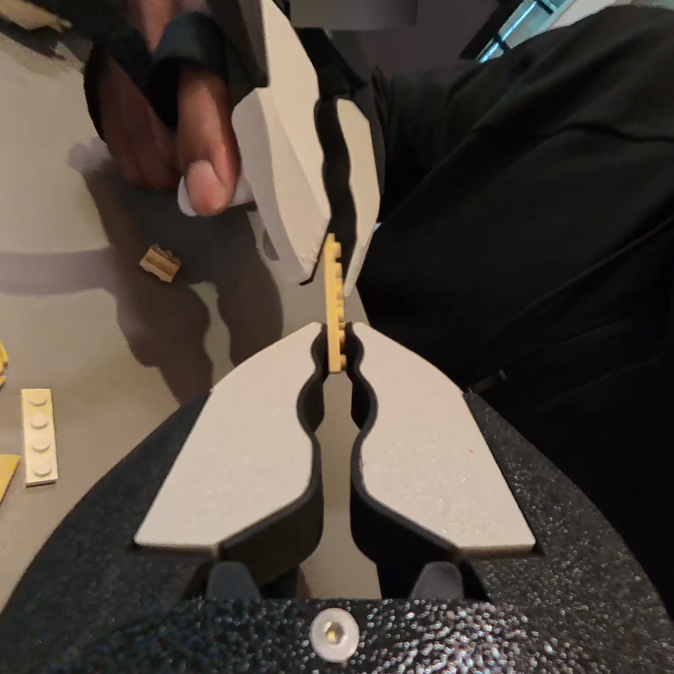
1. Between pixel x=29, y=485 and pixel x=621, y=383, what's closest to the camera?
Pixel x=29, y=485 is in front.
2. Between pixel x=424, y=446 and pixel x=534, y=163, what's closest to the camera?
Pixel x=424, y=446 is in front.
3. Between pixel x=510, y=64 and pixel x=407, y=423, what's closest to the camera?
Pixel x=407, y=423 is in front.
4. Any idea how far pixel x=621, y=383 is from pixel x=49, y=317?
Close to 28.7 cm.
